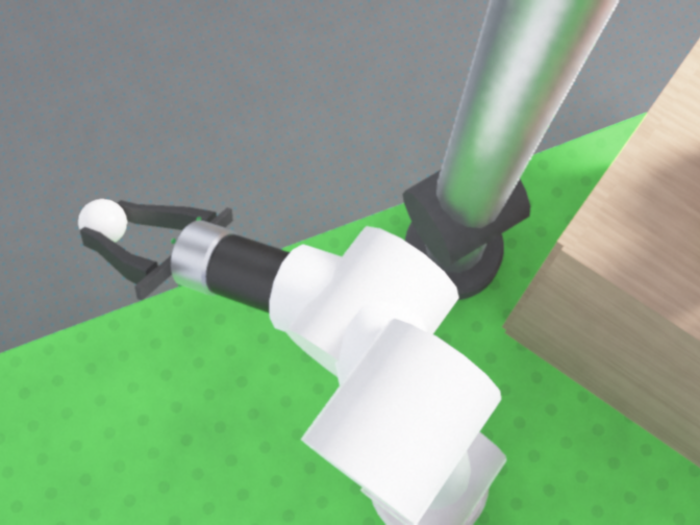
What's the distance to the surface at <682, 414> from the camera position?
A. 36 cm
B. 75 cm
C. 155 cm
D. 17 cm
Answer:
B. 75 cm
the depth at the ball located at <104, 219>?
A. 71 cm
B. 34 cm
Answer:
A. 71 cm
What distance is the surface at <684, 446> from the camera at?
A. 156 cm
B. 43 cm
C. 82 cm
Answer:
C. 82 cm
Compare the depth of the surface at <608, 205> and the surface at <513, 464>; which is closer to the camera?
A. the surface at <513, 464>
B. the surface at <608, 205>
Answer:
B. the surface at <608, 205>
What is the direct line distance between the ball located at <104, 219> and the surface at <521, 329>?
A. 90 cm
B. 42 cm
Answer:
B. 42 cm
